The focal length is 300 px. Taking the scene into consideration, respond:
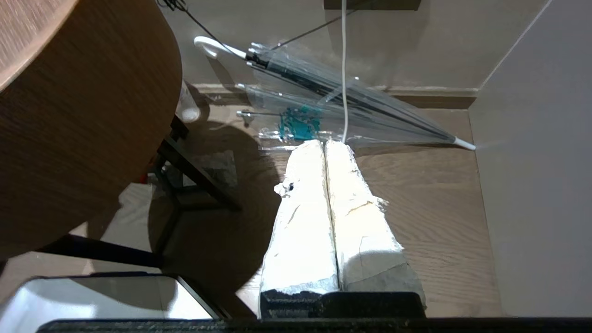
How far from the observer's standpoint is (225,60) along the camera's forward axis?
2.344 feet

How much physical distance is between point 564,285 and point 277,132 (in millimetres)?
644

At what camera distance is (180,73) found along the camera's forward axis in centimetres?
36.6

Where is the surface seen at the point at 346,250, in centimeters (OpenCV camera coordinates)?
(1.2, 2.1, 7.6)

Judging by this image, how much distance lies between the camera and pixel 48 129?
0.719ft

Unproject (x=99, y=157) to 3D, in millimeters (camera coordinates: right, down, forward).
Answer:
(-180, -10, 271)

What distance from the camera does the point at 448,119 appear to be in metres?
0.807

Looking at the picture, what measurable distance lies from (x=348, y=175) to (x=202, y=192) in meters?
0.722

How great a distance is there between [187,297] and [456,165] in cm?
68.9

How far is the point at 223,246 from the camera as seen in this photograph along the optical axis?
2.399 ft

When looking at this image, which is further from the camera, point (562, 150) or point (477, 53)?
point (477, 53)

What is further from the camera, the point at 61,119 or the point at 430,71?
the point at 430,71

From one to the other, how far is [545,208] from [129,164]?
651 millimetres

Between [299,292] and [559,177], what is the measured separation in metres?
0.608

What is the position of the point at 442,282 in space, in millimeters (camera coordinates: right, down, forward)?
(345, 272, 706)

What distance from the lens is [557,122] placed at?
1.637 feet

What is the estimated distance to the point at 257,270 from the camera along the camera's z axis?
0.714 m

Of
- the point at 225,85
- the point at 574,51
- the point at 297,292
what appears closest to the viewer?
the point at 297,292

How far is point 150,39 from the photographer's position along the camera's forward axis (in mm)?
296

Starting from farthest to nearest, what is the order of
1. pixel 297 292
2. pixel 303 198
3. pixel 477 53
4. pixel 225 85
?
pixel 225 85 > pixel 477 53 > pixel 303 198 > pixel 297 292

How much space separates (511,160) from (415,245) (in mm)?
282

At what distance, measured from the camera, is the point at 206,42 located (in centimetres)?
65.3
